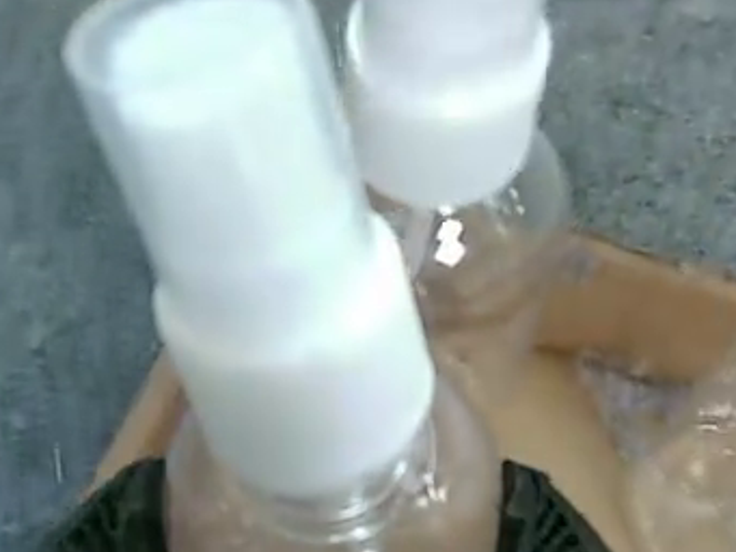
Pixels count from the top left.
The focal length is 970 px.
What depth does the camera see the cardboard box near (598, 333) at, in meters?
0.195 m
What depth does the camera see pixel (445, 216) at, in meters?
0.117 m
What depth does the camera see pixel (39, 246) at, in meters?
0.224 m
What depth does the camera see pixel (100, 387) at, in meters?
0.209 m
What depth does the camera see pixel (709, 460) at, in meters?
0.195 m
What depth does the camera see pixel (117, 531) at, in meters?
0.107 m
